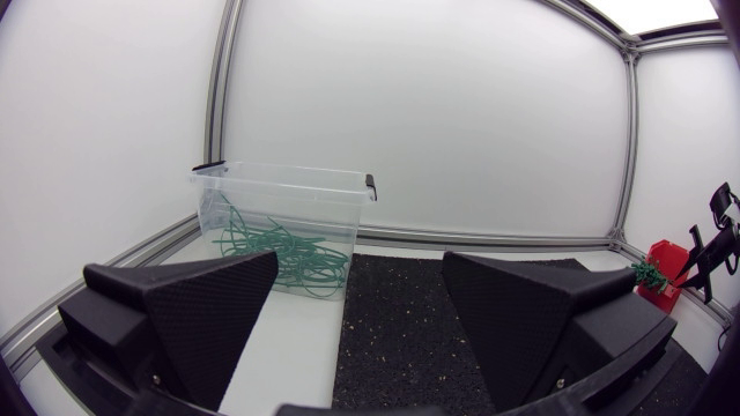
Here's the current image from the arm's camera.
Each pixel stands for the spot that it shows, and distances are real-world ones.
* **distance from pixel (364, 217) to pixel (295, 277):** 306 mm
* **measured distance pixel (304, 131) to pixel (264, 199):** 312 mm
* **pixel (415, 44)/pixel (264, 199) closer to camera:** Pixel (264, 199)
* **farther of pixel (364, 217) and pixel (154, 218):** Pixel (364, 217)
